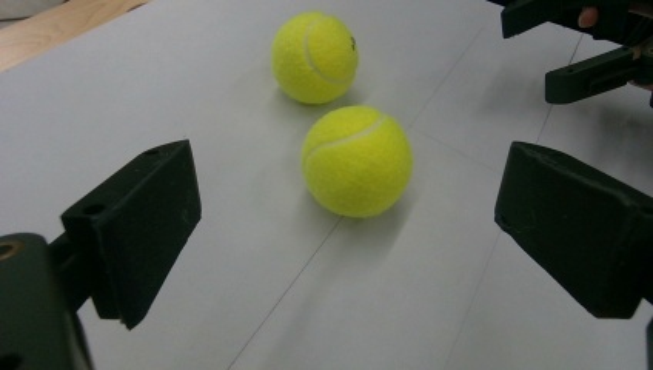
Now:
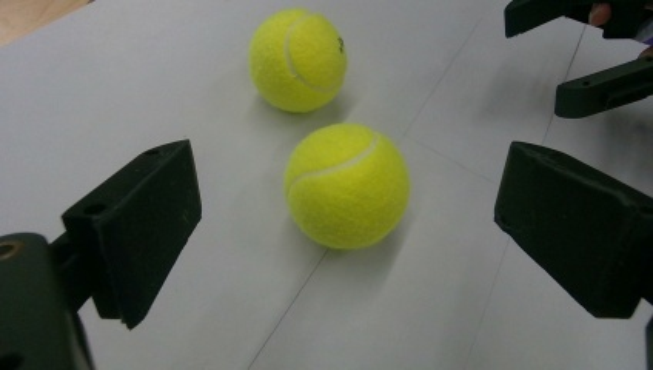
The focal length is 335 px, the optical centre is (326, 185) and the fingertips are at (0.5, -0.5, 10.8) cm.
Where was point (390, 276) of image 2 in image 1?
[395, 246]
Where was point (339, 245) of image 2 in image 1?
[349, 211]
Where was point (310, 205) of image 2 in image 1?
[324, 171]
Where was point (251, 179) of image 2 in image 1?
[270, 161]
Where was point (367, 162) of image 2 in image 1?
[374, 134]
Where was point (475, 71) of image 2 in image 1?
[476, 73]
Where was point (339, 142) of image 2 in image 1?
[350, 118]
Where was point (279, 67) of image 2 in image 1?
[298, 60]
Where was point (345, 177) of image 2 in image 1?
[355, 146]
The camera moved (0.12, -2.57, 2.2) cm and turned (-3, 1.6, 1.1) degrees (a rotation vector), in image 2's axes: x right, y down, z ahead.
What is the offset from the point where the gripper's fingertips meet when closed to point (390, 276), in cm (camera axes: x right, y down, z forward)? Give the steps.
In image 1: (395, 246)
Lens distortion: small
Without the rotation = (395, 246) rotated by (3, -1.6, -1.1) degrees = (386, 227)
Parallax in y = 227 − 276 = -49 px
Pixels from centre = 227 − 185 = 42 px
Depth = (focal length × move down − pixels from centre × move ahead) ÷ parallax = (335 × (-2.57) − 42 × 2.2) ÷ (-49) = (-860.95 − 92.4) ÷ (-49) = -953.35 ÷ (-49) = 19.5 cm
Right of the camera = (x − centre x) × depth ÷ focal length = (390 − 326) × 19.5 ÷ 335 = 3.7 cm
Down from the camera = (y − centre y) × depth ÷ focal length = (276 − 185) × 19.5 ÷ 335 = 5.3 cm
Offset = (right, down, depth) − fingertips = (3.7, 5.3, 19.5) − (0.5, -0.5, 10.8) = (3.2, 5.8, 8.7) cm
Between the fingers? no
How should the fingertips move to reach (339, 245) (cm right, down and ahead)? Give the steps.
In image 1: (349, 211)
Lens distortion: small
Without the rotation = (349, 211) rotated by (3, -1.6, -1.1) degrees = (340, 193)
Parallax in y = 193 − 245 = -52 px
Pixels from centre = 193 − 185 = 8 px
Depth = (focal length × move down − pixels from centre × move ahead) ÷ parallax = (335 × (-2.57) − 8 × 2.2) ÷ (-52) = (-860.95 − 17.6) ÷ (-52) = -878.55 ÷ (-52) = 16.9 cm
Right of the camera = (x − centre x) × depth ÷ focal length = (339 − 326) × 16.9 ÷ 335 = 0.7 cm
Down from the camera = (y − centre y) × depth ÷ focal length = (245 − 185) × 16.9 ÷ 335 = 3.0 cm
Offset = (right, down, depth) − fingertips = (0.7, 3.0, 16.9) − (0.5, -0.5, 10.8) = (0.2, 3.5, 6.1) cm
Between the fingers? no
